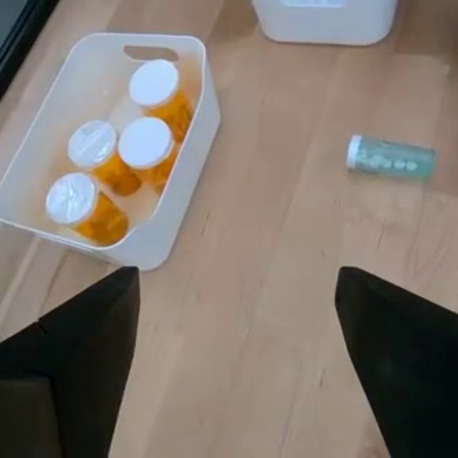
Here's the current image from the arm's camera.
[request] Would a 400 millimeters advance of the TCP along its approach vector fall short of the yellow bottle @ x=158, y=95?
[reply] no
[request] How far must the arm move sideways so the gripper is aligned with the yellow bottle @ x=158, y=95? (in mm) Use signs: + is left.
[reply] 42
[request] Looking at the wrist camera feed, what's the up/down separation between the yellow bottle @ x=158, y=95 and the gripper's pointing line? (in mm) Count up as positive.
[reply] 23
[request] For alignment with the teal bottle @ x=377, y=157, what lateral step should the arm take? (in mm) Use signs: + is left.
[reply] -136
